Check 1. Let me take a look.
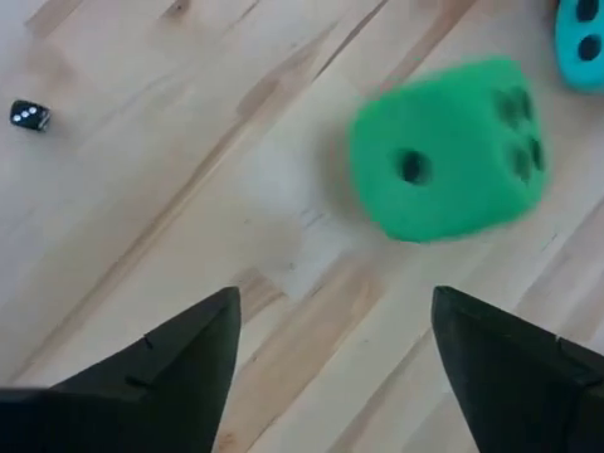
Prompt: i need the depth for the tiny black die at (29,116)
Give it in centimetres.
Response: 21.0

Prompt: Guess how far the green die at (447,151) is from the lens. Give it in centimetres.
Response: 18.7

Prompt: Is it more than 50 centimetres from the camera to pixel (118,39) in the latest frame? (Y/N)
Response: N

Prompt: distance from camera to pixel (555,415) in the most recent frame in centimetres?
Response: 6.2

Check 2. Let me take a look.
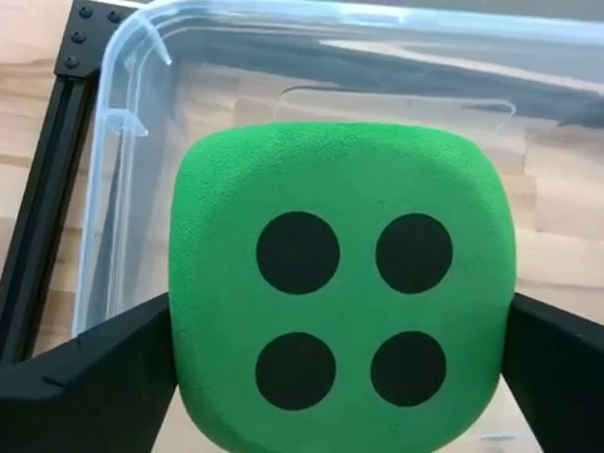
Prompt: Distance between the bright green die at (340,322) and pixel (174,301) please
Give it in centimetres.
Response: 3.5

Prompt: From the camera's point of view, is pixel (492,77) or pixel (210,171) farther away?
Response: pixel (492,77)

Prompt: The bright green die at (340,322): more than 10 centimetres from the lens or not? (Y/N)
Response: N

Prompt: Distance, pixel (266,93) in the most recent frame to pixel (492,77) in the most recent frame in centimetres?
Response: 17.7

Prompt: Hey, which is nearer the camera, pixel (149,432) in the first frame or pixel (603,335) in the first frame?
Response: pixel (149,432) in the first frame

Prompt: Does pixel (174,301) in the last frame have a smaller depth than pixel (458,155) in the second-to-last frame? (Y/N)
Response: Y

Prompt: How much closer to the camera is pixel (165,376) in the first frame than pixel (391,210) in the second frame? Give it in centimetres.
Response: 2.0

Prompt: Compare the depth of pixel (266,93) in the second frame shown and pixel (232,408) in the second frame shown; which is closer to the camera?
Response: pixel (232,408) in the second frame shown

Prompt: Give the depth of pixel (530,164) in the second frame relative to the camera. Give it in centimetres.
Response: 32.0

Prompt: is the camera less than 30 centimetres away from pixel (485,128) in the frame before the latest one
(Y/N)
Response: Y

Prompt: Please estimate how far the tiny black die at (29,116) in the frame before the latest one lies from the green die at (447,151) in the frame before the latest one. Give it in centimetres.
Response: 21.1

